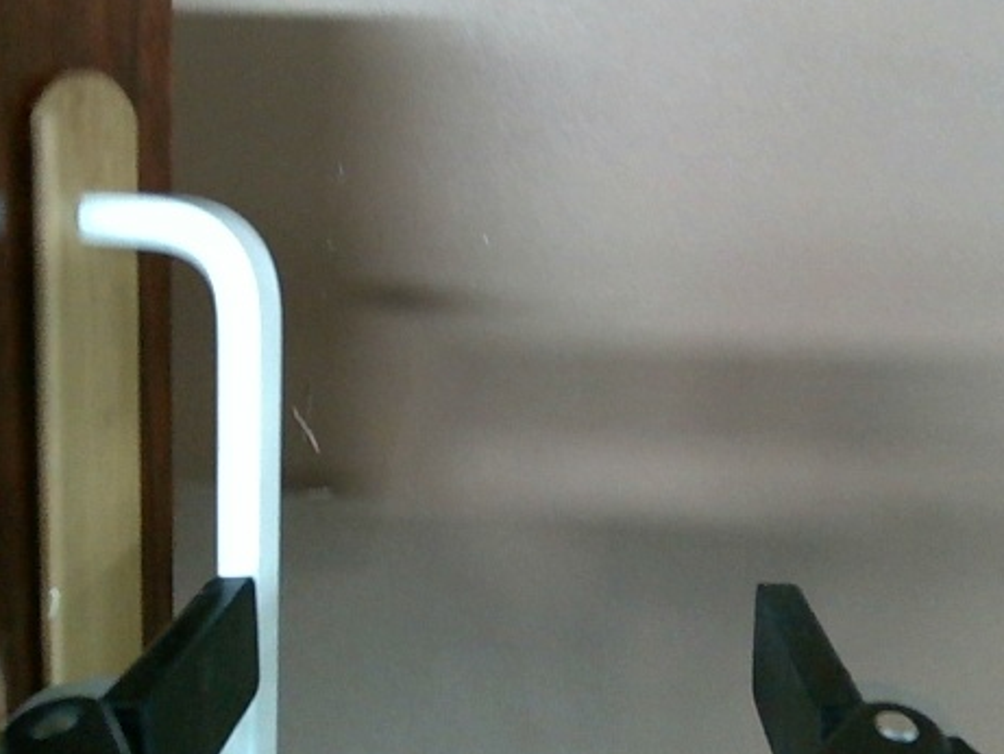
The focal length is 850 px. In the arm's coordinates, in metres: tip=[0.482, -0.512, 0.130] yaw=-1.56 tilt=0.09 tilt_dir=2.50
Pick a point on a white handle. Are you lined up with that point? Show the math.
White handle: at (203, 234)
Spot straight below the gripper: (554, 394)
Offset right in the picture ~ -0.050 m
Offset up in the picture ~ 0.074 m
Picture right, in the arm's axes = (cos(yaw), sin(yaw)) = (cos(-1.56), sin(-1.56)) = (0.011, -1.000)
Picture up, in the arm's axes = (-sin(yaw), cos(yaw)) = (1.000, 0.011)
Move = offset right * picture right + offset up * picture up = -0.050 * (0.011, -1.000) + 0.074 * (1.000, 0.011) = (0.073, 0.051) m
New position = tip + move = (0.482, -0.512) + (0.073, 0.051) = (0.555, -0.461) m
Length of the move = sqrt(0.073**2 + 0.051**2) = 0.089 m
Lined up (within 0.02 m)? 0.089 >= 0.02, so no
